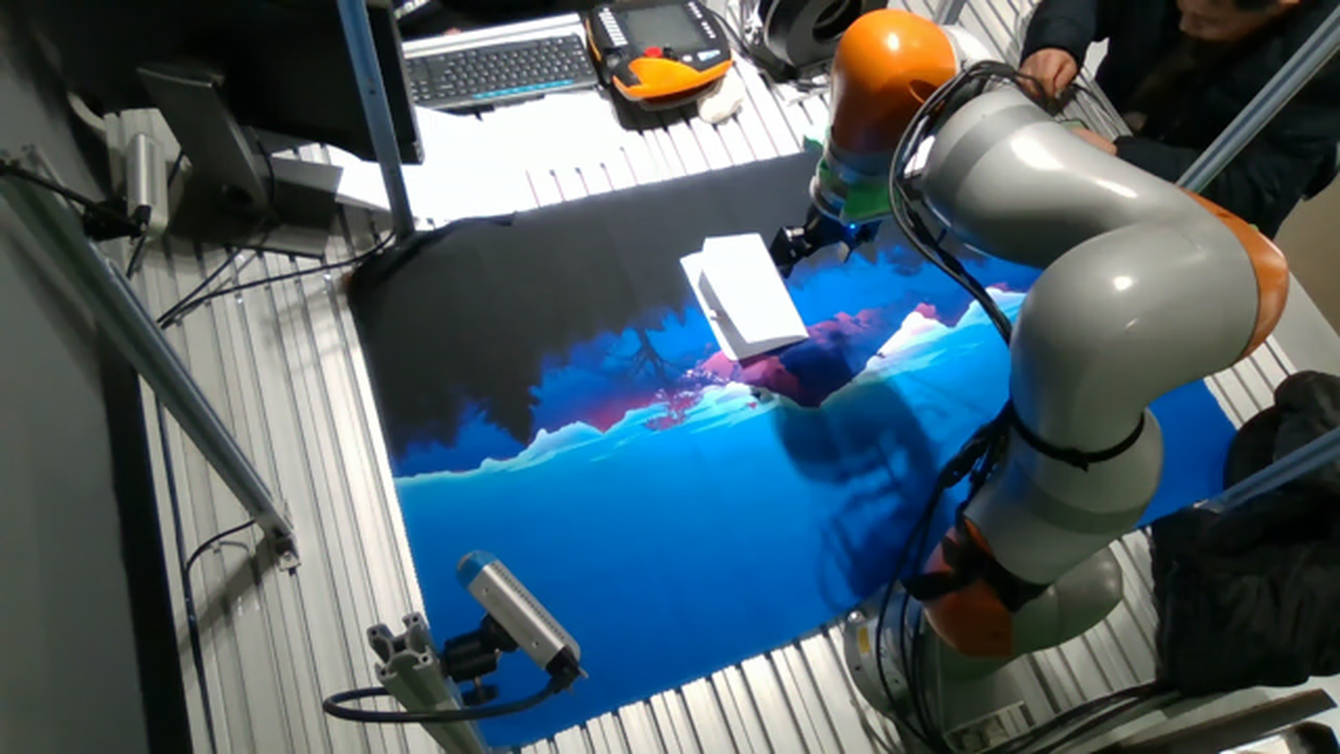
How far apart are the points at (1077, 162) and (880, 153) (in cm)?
26.8
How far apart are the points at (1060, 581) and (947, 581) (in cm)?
10.8
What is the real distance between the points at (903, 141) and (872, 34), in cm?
12.3
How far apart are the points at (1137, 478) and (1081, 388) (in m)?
0.149
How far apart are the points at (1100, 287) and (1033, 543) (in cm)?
28.8
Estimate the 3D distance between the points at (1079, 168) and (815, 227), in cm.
44.4
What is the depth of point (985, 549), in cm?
92.9
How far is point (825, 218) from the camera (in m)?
1.201
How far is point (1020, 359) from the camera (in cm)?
76.7
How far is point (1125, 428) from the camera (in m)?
0.768
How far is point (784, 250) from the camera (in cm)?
125.3
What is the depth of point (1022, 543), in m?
0.898
